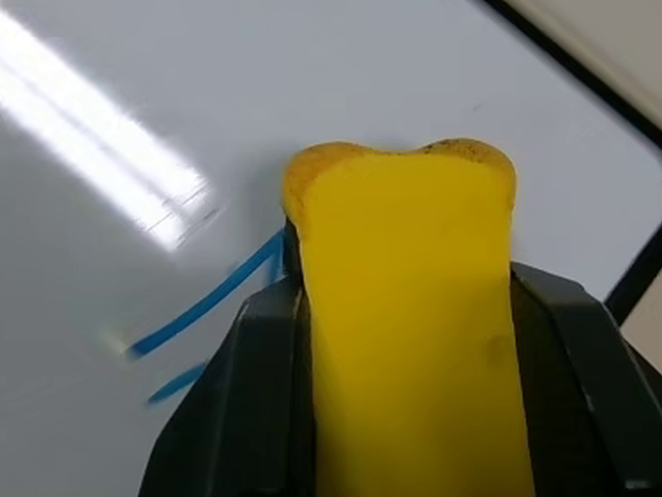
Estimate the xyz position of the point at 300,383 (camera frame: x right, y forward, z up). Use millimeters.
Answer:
(-3, 76, -15)

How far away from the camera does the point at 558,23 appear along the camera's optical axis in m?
0.14

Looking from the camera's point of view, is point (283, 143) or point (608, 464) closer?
point (608, 464)

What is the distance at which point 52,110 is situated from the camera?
0.13 metres

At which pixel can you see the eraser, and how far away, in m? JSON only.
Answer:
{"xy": [408, 376], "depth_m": 0.086}

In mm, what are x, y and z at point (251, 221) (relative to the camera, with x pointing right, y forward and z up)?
(-15, 128, 5)

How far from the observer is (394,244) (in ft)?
0.31

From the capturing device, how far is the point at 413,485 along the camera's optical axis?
82mm

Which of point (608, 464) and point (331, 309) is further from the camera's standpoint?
point (331, 309)

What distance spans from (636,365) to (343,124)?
0.246 ft

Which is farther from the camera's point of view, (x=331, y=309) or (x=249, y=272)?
(x=249, y=272)

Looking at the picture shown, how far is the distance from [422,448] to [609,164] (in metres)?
0.07

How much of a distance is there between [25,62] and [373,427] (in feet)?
0.31

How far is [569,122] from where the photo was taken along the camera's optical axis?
0.13m

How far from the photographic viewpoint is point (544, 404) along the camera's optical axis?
0.257 ft

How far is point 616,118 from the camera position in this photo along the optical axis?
5.28 inches

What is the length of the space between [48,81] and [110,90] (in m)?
0.01

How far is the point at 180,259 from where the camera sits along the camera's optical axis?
0.12 meters
